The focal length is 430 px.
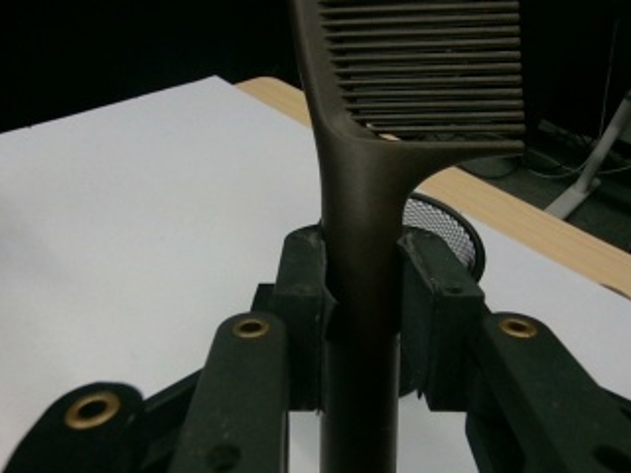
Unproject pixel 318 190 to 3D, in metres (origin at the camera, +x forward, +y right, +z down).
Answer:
(0.426, 0.003, -0.046)

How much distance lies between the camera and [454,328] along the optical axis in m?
0.073

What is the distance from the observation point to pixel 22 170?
0.419 metres

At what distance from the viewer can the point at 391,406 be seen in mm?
97

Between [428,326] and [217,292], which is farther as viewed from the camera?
[217,292]

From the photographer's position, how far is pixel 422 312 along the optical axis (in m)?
0.078

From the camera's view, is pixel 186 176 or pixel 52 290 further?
pixel 186 176

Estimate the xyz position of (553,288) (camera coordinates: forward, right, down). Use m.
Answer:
(0.342, 0.193, 0.042)

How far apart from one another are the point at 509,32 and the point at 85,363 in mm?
291

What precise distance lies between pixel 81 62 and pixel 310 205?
1.018 meters

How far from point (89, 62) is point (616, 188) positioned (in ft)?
6.132

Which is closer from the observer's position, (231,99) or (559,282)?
(559,282)

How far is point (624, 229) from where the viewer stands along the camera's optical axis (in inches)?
57.97

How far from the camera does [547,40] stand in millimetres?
1489

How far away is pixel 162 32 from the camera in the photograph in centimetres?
123.8

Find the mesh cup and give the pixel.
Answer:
[444, 231]

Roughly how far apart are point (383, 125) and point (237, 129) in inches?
17.24

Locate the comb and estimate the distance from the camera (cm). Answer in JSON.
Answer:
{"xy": [361, 225], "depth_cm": 9.1}

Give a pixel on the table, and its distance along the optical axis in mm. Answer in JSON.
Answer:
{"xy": [56, 245], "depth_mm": 350}

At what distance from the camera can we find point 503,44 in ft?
0.295
